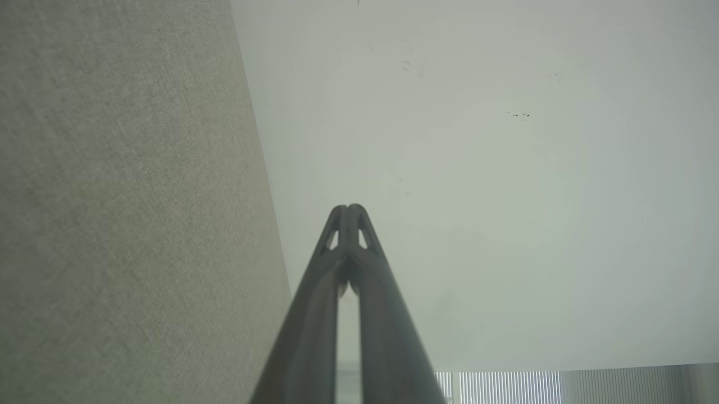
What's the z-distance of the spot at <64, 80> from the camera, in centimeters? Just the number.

12.5

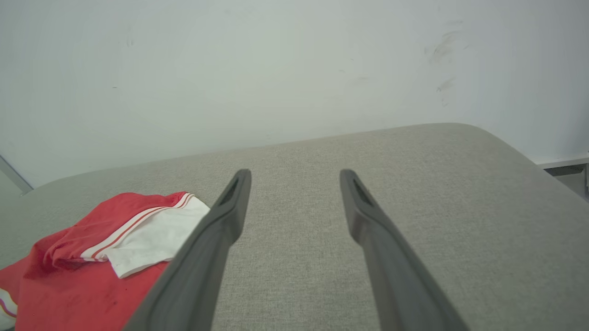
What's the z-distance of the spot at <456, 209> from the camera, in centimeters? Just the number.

26.7

